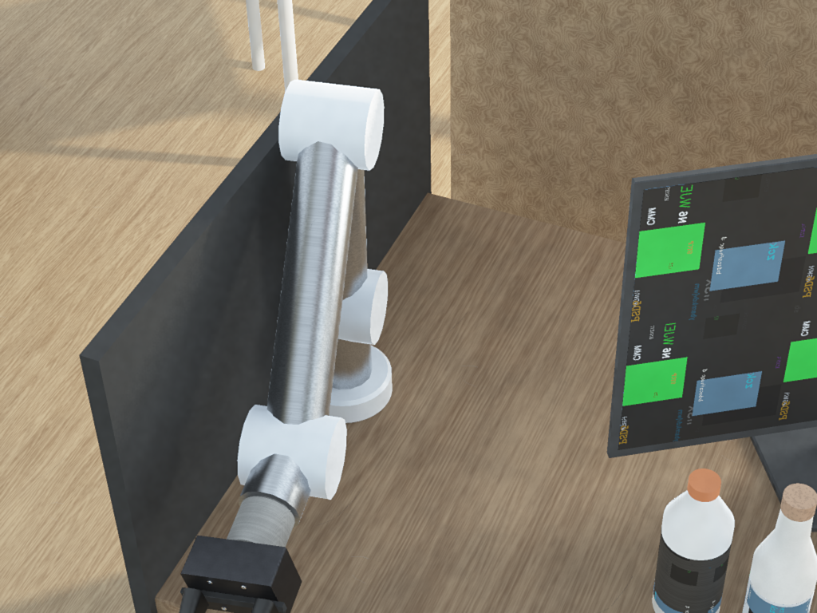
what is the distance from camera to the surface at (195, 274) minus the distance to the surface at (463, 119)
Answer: -64 centimetres
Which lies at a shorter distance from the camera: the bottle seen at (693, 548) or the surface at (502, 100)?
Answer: The bottle seen at (693, 548)
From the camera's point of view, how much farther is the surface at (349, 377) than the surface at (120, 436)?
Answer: 32 centimetres
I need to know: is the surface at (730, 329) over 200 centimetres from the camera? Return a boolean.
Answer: False
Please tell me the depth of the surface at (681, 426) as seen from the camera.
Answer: 167 centimetres
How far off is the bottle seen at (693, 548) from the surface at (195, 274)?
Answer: 54 centimetres
